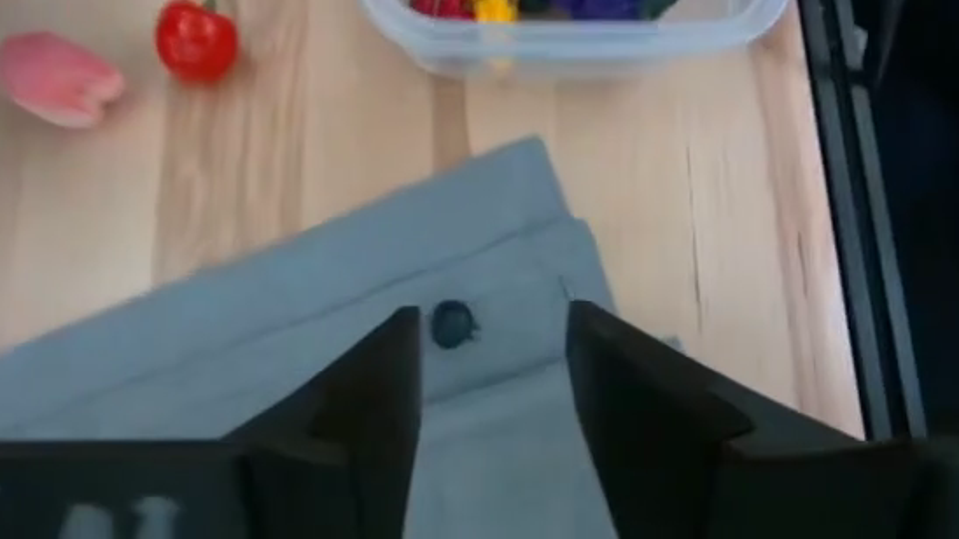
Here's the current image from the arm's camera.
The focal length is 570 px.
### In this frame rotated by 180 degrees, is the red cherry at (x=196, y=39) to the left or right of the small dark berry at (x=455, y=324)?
right

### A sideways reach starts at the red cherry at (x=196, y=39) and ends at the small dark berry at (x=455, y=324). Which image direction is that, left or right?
right

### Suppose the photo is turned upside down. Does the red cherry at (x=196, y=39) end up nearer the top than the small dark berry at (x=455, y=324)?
no

